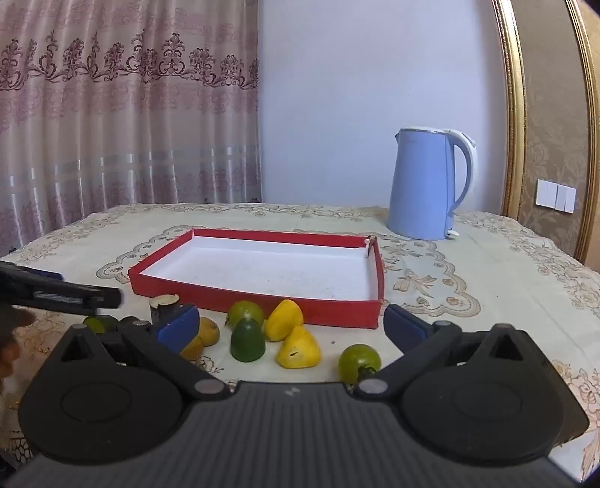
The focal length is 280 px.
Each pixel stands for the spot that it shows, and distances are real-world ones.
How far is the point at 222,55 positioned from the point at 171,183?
0.72 m

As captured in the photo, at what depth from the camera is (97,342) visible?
65mm

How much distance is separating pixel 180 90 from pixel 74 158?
542 mm

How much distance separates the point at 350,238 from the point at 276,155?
111.7 centimetres

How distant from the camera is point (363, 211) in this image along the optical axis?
72.9cm

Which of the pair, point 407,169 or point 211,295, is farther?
point 407,169

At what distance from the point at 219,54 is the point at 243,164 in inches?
24.94

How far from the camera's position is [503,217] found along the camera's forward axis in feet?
2.31

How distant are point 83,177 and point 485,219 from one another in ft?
4.43

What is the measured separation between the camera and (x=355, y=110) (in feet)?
3.82

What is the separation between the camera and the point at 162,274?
1.258ft

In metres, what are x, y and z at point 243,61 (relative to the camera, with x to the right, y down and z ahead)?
(-0.261, -0.958, 1.292)

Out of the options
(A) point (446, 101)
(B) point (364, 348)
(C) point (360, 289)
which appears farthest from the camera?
(A) point (446, 101)

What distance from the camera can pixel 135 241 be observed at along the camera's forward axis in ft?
1.71

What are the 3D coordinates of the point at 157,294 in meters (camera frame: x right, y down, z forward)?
(-0.165, 0.070, 0.314)

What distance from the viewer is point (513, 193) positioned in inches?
28.74

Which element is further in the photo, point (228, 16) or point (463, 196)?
point (228, 16)

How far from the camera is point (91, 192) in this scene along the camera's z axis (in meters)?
0.88

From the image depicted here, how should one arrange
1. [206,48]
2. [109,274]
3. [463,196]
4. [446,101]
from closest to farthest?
[109,274]
[463,196]
[446,101]
[206,48]

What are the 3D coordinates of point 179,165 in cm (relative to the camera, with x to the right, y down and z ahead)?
(-49.5, -31.9, 113.6)

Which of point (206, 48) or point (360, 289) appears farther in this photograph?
point (206, 48)

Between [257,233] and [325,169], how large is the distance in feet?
3.14

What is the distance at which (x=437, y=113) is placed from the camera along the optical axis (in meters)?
0.94
